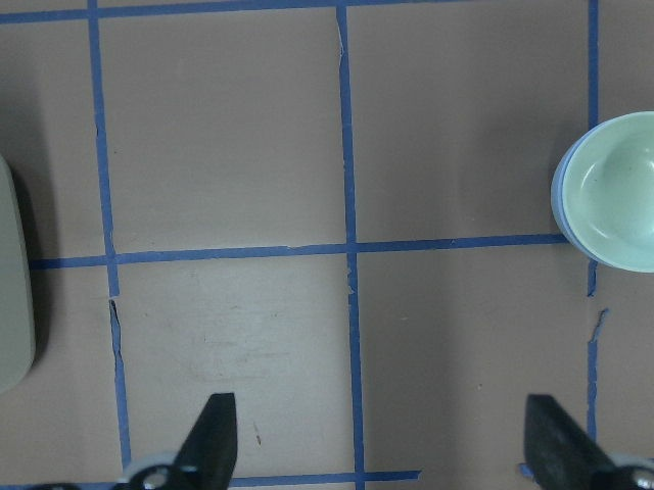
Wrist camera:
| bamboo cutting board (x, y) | No bamboo cutting board visible. |
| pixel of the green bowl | x=617, y=189 |
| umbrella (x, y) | No umbrella visible. |
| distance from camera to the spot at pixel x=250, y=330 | 48.7 centimeters. |
